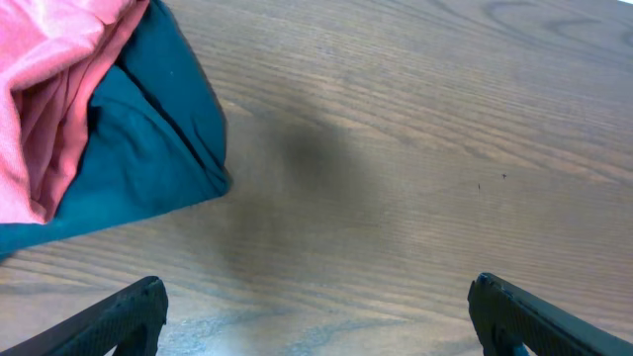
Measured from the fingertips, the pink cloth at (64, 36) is 25.7 cm away.
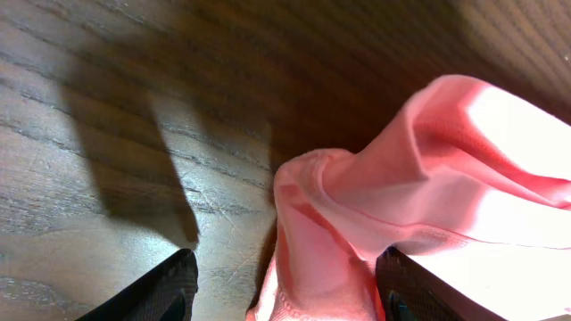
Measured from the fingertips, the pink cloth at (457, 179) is 6.5 cm away.
